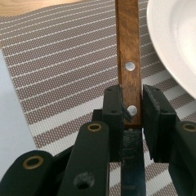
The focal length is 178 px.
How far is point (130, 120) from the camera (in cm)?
9.5
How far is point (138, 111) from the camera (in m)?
0.097
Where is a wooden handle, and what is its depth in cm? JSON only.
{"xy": [128, 49], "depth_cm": 10.1}
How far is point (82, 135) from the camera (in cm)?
6.7
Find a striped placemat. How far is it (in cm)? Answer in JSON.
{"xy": [63, 61], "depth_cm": 18.8}
